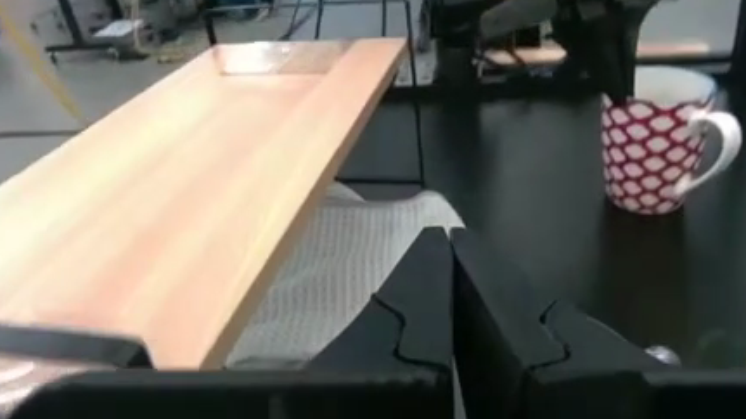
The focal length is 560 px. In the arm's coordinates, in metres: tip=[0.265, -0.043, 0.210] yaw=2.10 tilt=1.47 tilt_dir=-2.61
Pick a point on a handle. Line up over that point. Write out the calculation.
Handle: pixel (722, 120)
Going straight down, the gripper lands: below the picture
Error right in the picture: about 0.220 m
Error up in the picture: about 0.289 m
Picture right, in the arm's axes = (cos(yaw), sin(yaw)) = (cos(2.10), sin(2.10)) = (-0.505, 0.863)
Picture up, in the arm's axes = (-sin(yaw), cos(yaw)) = (-0.863, -0.505)
Move = error right * picture right + error up * picture up = 0.220 * (-0.505, 0.863) + 0.289 * (-0.863, -0.505) = (-0.361, 0.044) m
Target = tip + move = (0.265, -0.043) + (-0.361, 0.044) = (-0.096, 0.001) m
Distance to move = sqrt((-0.361)^2 + 0.044^2) = 0.364 m
Lined up before moving (within 0.02 m)? 0.364 >= 0.02, so no
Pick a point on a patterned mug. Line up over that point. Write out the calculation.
Patterned mug: pixel (653, 127)
Going straight down, the gripper lands: below the picture
Error right in the picture: about 0.178 m
Error up in the picture: about 0.307 m
Picture right, in the arm's axes = (cos(yaw), sin(yaw)) = (cos(2.10), sin(2.10)) = (-0.505, 0.863)
Picture up, in the arm's axes = (-sin(yaw), cos(yaw)) = (-0.863, -0.505)
Move = error right * picture right + error up * picture up = 0.178 * (-0.505, 0.863) + 0.307 * (-0.863, -0.505) = (-0.355, -0.001) m
Target = tip + move = (0.265, -0.043) + (-0.355, -0.001) = (-0.090, -0.044) m
Distance to move = sqrt((-0.355)^2 + (-0.001)^2) = 0.355 m
Lined up before moving (within 0.02 m)? 0.355 >= 0.02, so no
